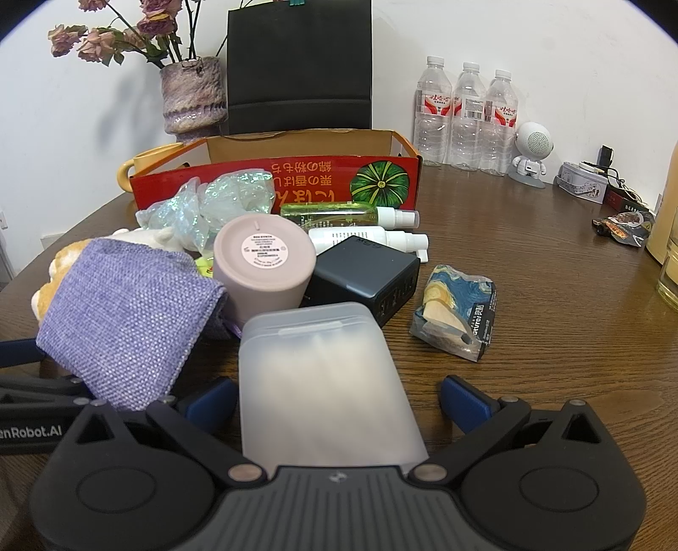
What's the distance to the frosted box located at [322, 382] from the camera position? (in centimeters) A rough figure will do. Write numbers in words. ten centimetres
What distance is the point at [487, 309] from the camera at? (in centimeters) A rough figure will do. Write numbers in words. eighteen centimetres
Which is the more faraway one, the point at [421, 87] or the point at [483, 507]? the point at [421, 87]
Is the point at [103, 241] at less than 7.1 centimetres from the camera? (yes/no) no
